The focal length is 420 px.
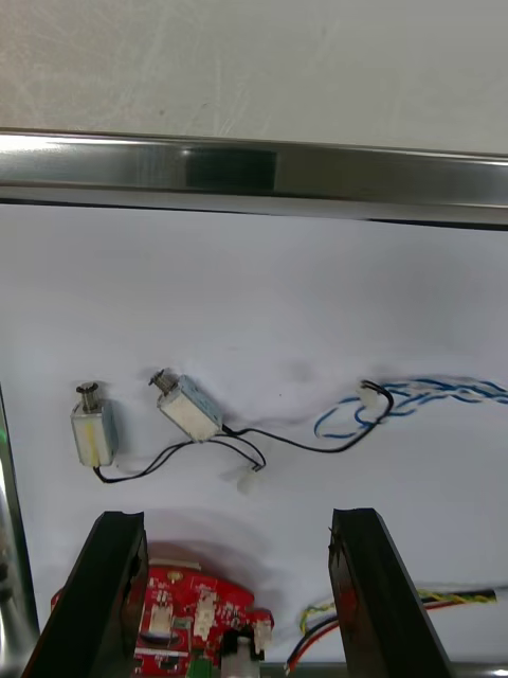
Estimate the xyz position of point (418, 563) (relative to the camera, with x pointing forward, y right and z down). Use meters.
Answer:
(0.179, 0.076, 0.102)

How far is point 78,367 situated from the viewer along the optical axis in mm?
139

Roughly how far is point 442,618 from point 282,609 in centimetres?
7.7

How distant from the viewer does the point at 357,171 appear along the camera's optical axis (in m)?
0.095

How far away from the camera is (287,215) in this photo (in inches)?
4.78

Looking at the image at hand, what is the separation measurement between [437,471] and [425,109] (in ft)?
0.422

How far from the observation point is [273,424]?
15.0 centimetres

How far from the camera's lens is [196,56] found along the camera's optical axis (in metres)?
0.112

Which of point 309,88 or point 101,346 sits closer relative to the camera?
point 309,88

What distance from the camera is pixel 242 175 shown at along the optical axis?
0.314ft

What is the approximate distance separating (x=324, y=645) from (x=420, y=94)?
23.2 cm

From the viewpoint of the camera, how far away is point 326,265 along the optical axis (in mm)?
130

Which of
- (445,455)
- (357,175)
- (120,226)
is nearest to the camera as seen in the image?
(357,175)

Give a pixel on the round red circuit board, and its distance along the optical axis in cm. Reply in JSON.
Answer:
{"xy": [196, 625], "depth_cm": 16.3}

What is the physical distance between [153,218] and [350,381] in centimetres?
8.5

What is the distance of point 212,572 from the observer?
176 mm

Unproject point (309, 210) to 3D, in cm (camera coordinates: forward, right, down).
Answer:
(11.2, 1.8, -3.2)

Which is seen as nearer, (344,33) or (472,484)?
(344,33)
